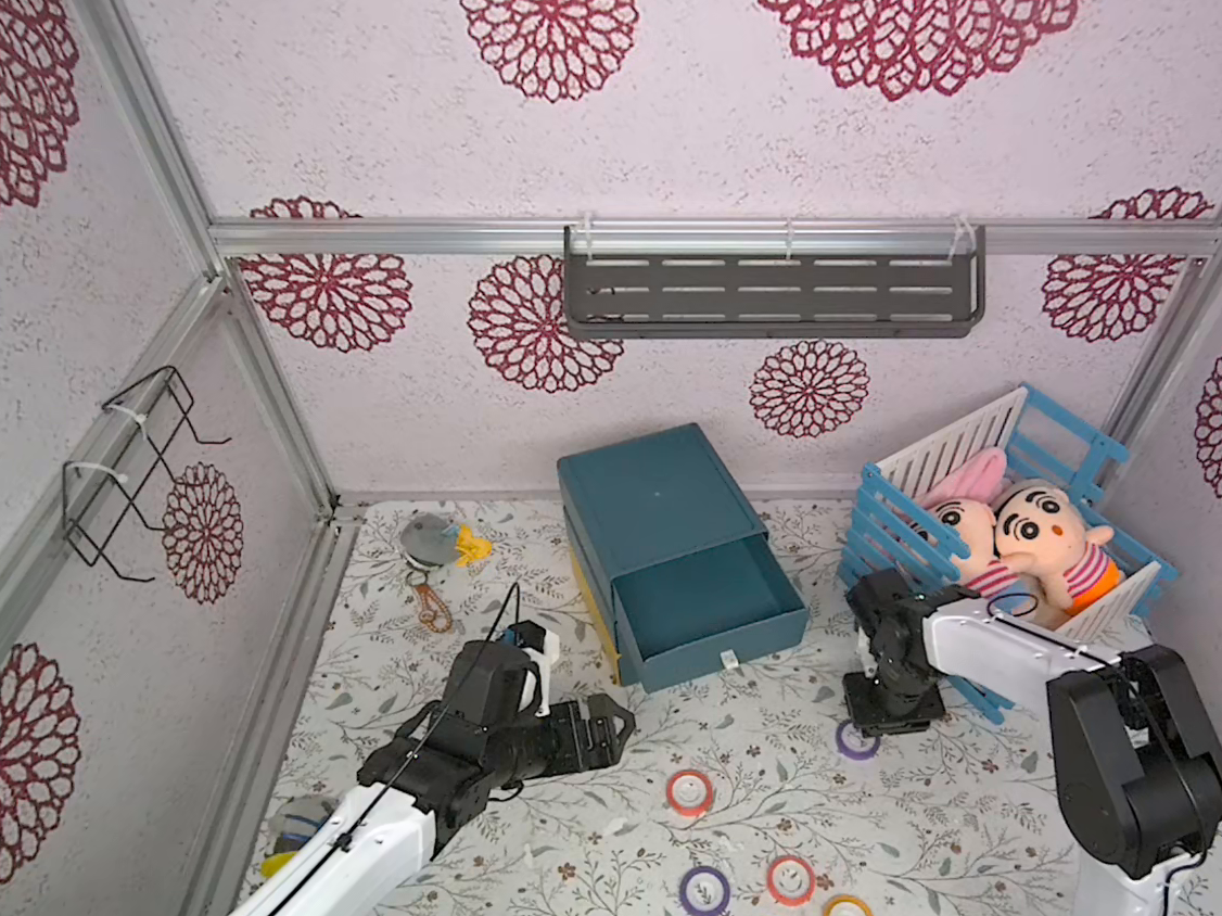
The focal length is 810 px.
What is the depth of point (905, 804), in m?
0.93
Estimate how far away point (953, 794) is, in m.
0.94
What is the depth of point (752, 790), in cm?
94.0
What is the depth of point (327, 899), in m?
0.49
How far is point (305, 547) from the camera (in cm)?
125.2
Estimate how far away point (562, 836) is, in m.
0.91
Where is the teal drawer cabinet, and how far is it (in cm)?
(678, 568), 86.4 cm
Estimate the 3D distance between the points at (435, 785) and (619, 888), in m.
0.36
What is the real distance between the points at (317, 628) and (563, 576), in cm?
34.3
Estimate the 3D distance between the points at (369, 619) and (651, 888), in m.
0.53
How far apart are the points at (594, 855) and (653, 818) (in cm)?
7.8
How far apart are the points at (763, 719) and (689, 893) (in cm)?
23.3
